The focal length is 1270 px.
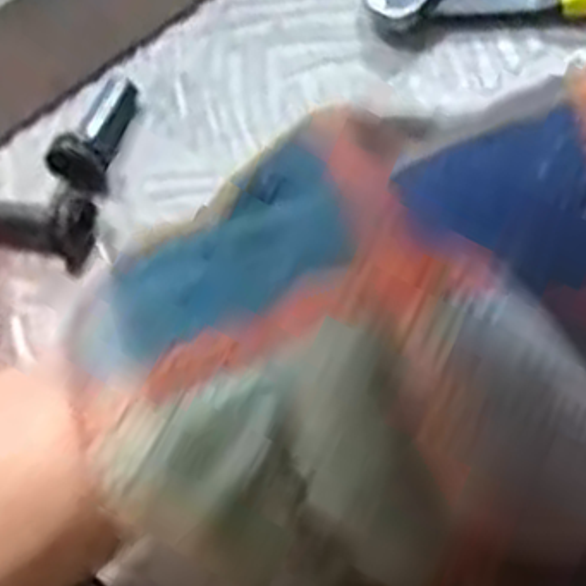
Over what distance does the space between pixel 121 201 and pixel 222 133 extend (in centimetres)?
3.8

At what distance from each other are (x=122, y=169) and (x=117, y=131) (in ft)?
0.05

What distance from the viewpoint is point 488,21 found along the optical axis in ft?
1.30

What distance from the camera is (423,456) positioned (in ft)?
0.83

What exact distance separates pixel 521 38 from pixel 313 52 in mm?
68

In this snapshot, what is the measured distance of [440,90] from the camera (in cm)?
39.0

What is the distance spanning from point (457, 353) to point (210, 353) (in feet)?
0.15

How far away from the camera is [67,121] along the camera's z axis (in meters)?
0.40

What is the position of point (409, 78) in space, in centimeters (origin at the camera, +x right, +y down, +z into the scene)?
(3.6, -6.7, 39.4)

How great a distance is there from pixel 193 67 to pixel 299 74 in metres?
0.04

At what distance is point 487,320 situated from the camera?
0.23 meters

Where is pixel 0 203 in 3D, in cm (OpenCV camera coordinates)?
(-8.4, -2.6, 38.0)

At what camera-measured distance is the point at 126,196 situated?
1.266ft

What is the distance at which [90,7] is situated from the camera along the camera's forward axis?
42.9 centimetres

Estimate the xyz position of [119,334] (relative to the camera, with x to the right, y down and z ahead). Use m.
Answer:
(-0.033, 0.007, 0.249)

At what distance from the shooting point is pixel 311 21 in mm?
418

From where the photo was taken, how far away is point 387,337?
236 millimetres
